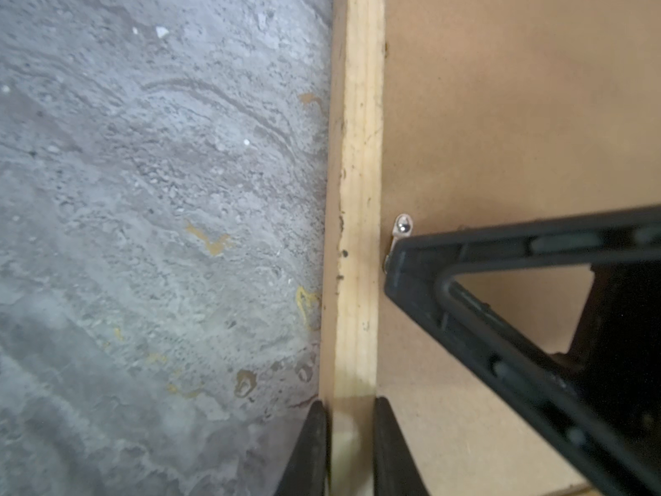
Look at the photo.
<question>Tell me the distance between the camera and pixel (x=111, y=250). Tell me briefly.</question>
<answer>About 93 millimeters from the camera.</answer>
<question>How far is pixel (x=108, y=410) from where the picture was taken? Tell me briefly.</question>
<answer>Maybe 90 millimeters.</answer>
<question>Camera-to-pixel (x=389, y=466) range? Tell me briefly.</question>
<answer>That's 64 millimeters.</answer>
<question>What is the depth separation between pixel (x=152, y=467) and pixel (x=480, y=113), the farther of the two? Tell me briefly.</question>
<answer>Pixel (x=480, y=113) is 25 millimeters farther back.</answer>
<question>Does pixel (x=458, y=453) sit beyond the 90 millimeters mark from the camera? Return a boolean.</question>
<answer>True</answer>
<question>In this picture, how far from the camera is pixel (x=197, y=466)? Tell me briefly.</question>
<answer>Around 95 millimeters.</answer>
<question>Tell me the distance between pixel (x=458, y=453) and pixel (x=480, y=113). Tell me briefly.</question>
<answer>approx 134 millimeters</answer>
